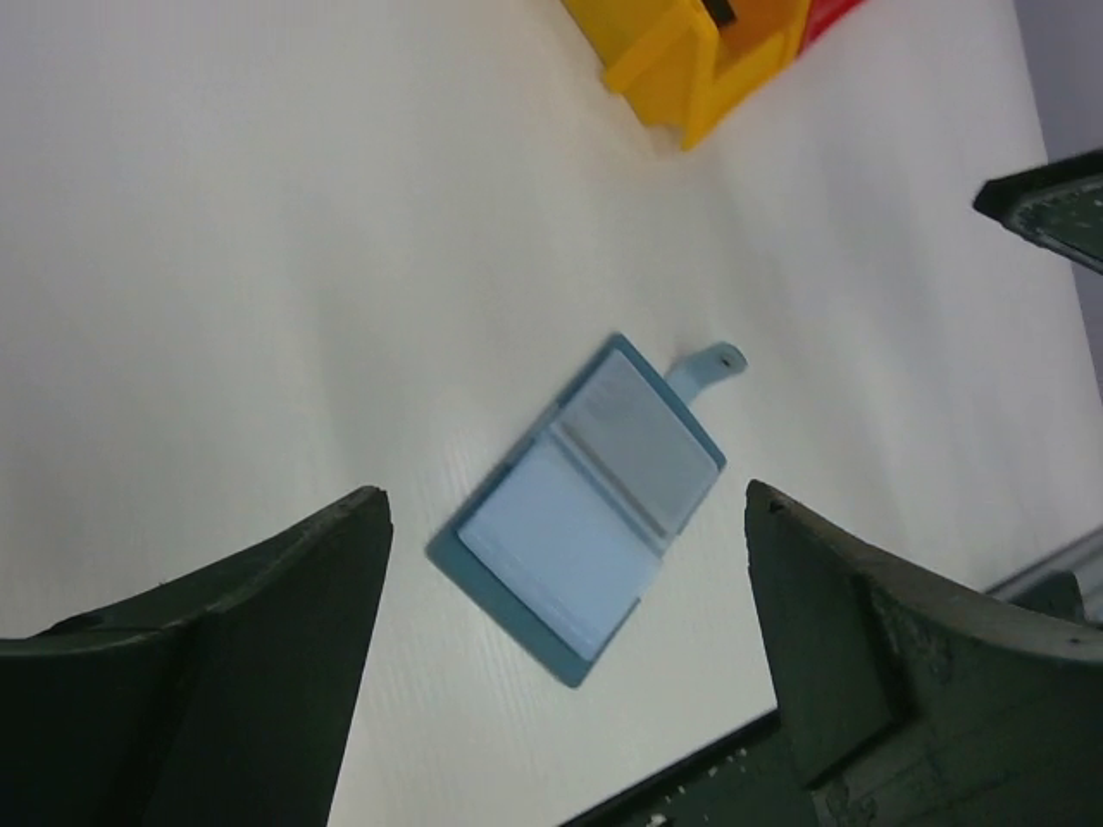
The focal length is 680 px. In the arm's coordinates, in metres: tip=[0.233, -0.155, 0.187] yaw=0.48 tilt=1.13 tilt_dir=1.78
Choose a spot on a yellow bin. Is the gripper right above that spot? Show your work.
Yellow bin: at (679, 68)
Going straight down, the gripper lands at: (375, 521)
Gap right in the image: about 0.131 m
Gap up in the image: about 0.237 m
Image right, in the arm's axes = (cos(yaw), sin(yaw)) = (cos(0.48), sin(0.48)) = (0.887, 0.462)
Image up, in the arm's axes = (-sin(yaw), cos(yaw)) = (-0.462, 0.887)
Move = gap right * image right + gap up * image up = 0.131 * (0.887, 0.462) + 0.237 * (-0.462, 0.887) = (0.007, 0.271) m
Target = tip + move = (0.233, -0.155) + (0.007, 0.271) = (0.240, 0.116) m
Distance to move = sqrt(0.007^2 + 0.271^2) = 0.271 m
Lined up (within 0.02 m)? 0.271 >= 0.02, so no
